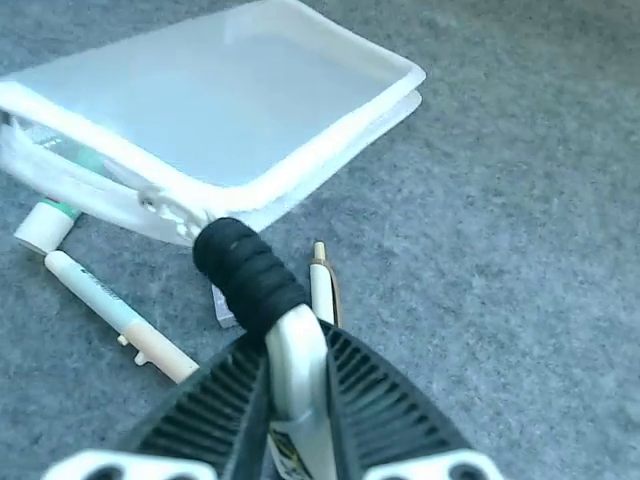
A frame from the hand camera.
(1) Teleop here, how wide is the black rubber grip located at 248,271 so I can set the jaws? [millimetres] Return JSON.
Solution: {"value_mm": 16}
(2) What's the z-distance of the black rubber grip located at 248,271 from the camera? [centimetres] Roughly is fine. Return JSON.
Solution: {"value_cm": 11}
